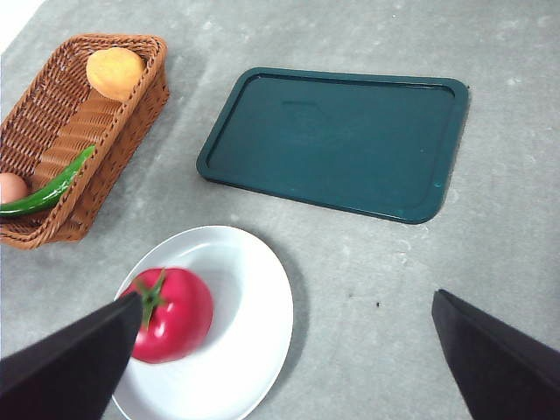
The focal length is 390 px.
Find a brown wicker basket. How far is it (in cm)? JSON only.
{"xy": [61, 117], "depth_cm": 54.6}
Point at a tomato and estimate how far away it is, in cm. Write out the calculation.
Location: (178, 304)
Edge pixels: (161, 268), (177, 357)
Size in the image = √((177 − 161)² + (357 − 268)²) = 90 px
Actual size ≈ 7.3 cm
Distance from the camera = focal length × actual size / size in the image = 390 × 7.3 / 90 = 31.6 cm
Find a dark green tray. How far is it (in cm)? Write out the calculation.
Location: (359, 143)
Edge pixels: (222, 110), (453, 155)
Size in the image = √((453 − 222)² + (155 − 110)²) = 235 px
Actual size ≈ 26.3 cm
Distance from the camera = focal length × actual size / size in the image = 390 × 26.3 / 235 = 43.6 cm
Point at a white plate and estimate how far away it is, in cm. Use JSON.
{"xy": [219, 382], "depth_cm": 33.4}
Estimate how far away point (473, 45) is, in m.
0.418
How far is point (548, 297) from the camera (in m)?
0.295
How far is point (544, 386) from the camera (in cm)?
7.6
